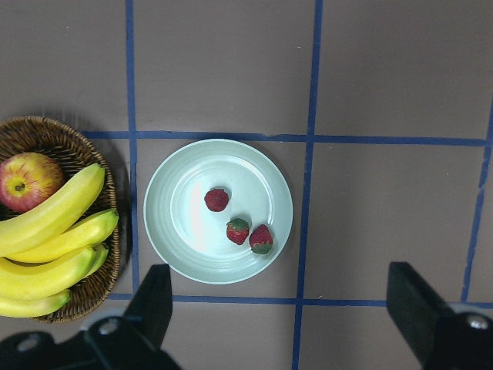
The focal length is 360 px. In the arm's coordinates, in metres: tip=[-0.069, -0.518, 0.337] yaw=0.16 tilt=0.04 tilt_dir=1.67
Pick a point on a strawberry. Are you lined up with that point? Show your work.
Strawberry: at (260, 238)
Spot straight below the gripper: (266, 173)
Error right in the picture ≈ -0.008 m
Error up in the picture ≈ -0.084 m
Picture right, in the arm's axes = (cos(yaw), sin(yaw)) = (cos(0.16), sin(0.16)) = (0.987, 0.159)
Picture up, in the arm's axes = (-sin(yaw), cos(yaw)) = (-0.159, 0.987)
Move = error right · picture right + error up · picture up = -0.008 · (0.987, 0.159) + (-0.084) · (-0.159, 0.987) = (0.005, -0.084) m
Goal = tip + move = (-0.069, -0.518) + (0.005, -0.084) = (-0.064, -0.602) m
Length of the move = √(0.005² + (-0.084)²) = 0.084 m
Lined up (within 0.02 m)? 0.084 ≥ 0.02, so no
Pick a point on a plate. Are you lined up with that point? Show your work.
Plate: at (186, 233)
Spot straight below the gripper: (266, 173)
Error right in the picture ≈ -0.111 m
Error up in the picture ≈ -0.081 m
Picture right, in the arm's axes = (cos(yaw), sin(yaw)) = (cos(0.16), sin(0.16)) = (0.987, 0.159)
Picture up, in the arm's axes = (-sin(yaw), cos(yaw)) = (-0.159, 0.987)
Move = error right · picture right + error up · picture up = -0.111 · (0.987, 0.159) + (-0.081) · (-0.159, 0.987) = (-0.097, -0.098) m
Goal = tip + move = (-0.069, -0.518) + (-0.097, -0.098) = (-0.166, -0.616) m
Length of the move = √((-0.097)² + (-0.098)²) = 0.138 m
Lined up (within 0.02 m)? 0.138 ≥ 0.02, so no
